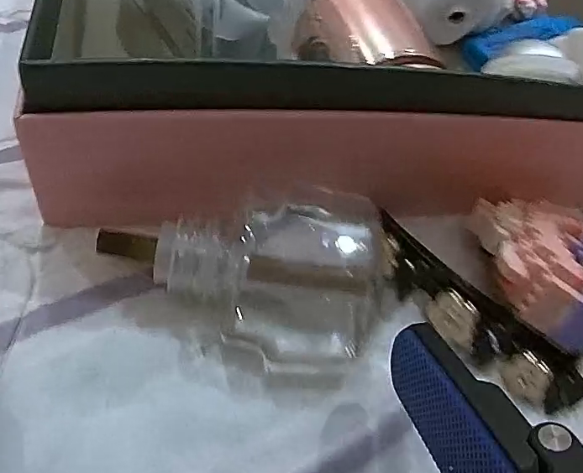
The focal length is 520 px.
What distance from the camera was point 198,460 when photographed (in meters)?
0.114

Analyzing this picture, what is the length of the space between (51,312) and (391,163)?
9.9 centimetres

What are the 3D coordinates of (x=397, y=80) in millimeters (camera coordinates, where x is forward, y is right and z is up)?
(119, 26, 36)

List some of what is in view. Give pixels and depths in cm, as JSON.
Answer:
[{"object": "pink box", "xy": [353, 159], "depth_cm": 13.6}]

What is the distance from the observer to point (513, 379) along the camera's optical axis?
144 millimetres

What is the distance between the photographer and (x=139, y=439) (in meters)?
0.113

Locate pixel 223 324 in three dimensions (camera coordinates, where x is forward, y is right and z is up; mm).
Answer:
(134, -17, -23)

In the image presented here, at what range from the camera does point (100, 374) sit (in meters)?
0.119

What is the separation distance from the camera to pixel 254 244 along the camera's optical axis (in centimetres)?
13.1

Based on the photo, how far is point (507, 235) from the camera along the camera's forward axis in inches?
5.96

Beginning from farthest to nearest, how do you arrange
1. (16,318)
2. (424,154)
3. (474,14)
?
1. (474,14)
2. (424,154)
3. (16,318)

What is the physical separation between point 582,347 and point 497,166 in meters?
0.063

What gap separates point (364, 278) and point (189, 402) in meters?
0.056

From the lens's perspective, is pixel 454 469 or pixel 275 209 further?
pixel 275 209

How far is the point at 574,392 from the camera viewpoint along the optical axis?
139mm

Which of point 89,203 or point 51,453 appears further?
point 89,203

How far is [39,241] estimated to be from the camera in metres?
0.132

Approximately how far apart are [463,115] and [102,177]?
96 millimetres
